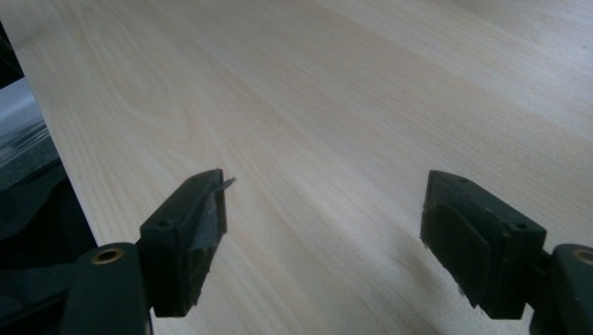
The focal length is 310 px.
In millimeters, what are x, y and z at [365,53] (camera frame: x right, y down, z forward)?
(43, -69, 185)

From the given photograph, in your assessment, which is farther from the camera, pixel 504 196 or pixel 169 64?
pixel 169 64

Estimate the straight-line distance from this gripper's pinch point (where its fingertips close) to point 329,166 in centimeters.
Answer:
3.8

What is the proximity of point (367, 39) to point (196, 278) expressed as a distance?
17.3cm

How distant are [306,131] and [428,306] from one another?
97 mm

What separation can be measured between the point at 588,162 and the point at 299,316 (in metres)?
0.14

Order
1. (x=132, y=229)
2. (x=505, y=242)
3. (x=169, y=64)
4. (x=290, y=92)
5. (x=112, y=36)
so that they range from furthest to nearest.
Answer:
(x=112, y=36), (x=169, y=64), (x=290, y=92), (x=132, y=229), (x=505, y=242)

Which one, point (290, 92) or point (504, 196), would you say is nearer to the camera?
point (504, 196)

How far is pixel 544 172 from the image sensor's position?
13.1 cm

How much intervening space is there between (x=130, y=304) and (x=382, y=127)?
0.444 feet

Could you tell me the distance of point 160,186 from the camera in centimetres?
15.9

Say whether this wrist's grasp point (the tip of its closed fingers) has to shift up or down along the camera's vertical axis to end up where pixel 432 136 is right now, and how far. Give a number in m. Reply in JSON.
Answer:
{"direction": "up", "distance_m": 0.022}

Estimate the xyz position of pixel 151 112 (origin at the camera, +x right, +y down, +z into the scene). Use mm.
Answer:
(-90, -34, 189)

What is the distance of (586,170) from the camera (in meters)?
0.13

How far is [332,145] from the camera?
15.5 cm

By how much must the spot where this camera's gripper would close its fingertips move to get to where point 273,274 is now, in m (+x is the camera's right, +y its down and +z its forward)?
(-0.018, 0.039, 0.015)

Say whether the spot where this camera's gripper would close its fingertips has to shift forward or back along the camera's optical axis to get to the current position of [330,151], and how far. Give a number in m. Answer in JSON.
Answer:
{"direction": "forward", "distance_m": 0.041}

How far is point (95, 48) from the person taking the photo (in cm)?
23.6

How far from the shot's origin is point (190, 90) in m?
0.19

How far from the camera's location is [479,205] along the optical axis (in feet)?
0.23

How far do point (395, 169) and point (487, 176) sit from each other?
39mm

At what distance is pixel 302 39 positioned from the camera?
20.1 cm

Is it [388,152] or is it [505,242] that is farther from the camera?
[388,152]

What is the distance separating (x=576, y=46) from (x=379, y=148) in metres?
0.12

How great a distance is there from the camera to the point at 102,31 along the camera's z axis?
9.70 inches

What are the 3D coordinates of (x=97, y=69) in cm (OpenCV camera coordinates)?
(-14.6, -7.2, 22.2)

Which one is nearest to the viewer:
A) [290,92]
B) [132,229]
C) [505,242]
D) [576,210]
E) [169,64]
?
[505,242]
